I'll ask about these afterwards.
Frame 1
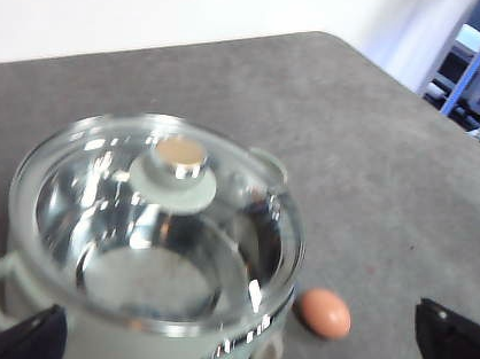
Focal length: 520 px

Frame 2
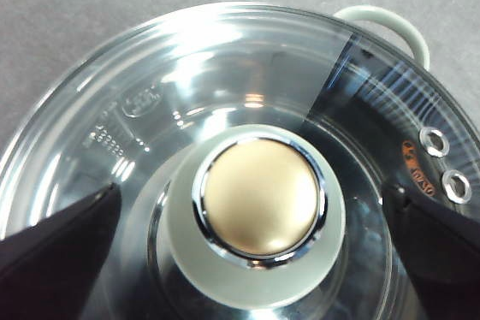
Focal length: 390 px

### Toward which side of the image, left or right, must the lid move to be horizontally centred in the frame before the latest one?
Right.

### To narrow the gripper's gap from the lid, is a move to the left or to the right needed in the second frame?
Right.

